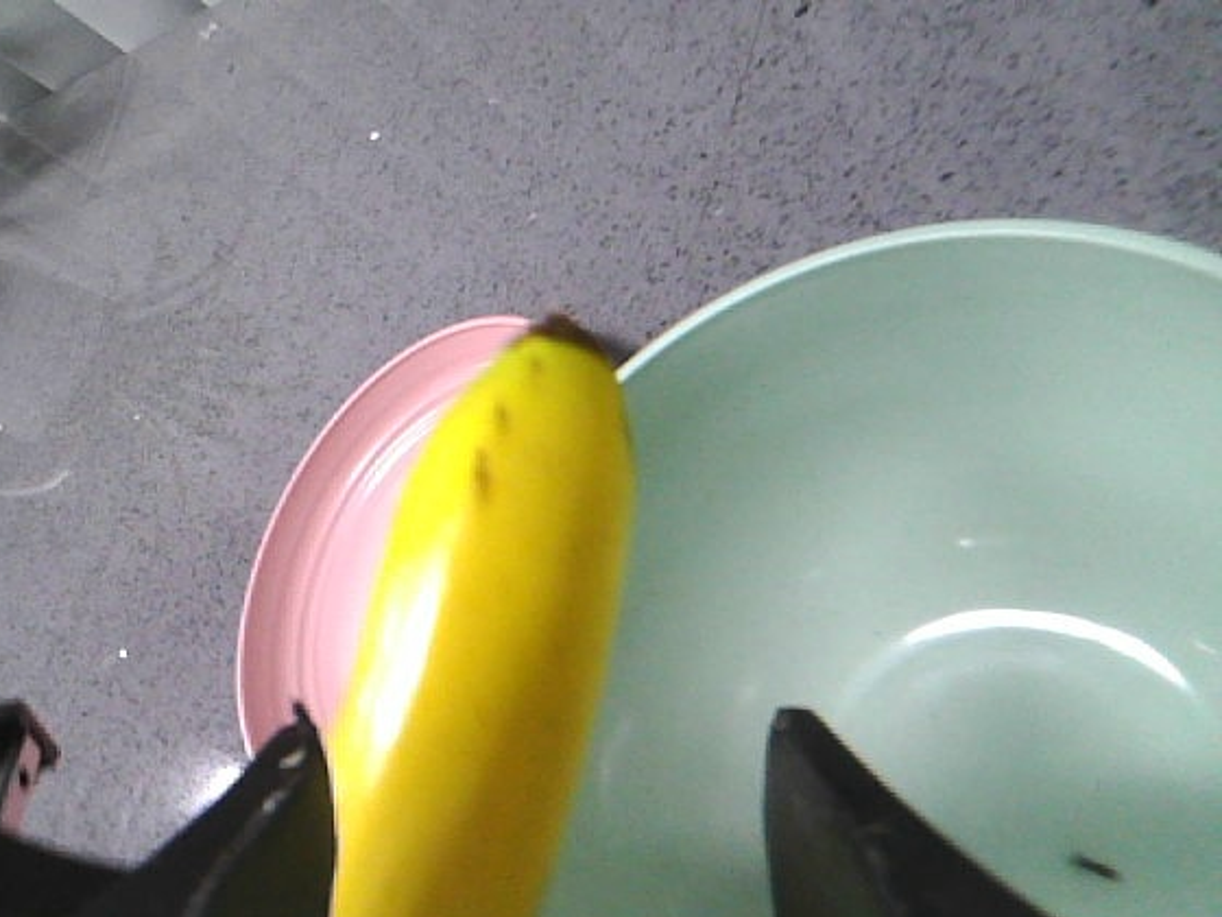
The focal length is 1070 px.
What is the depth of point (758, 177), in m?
0.38
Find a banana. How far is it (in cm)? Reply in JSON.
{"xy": [459, 741], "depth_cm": 13.7}
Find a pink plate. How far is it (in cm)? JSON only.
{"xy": [328, 533], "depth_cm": 45.7}
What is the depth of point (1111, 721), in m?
0.23
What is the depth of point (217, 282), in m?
0.67
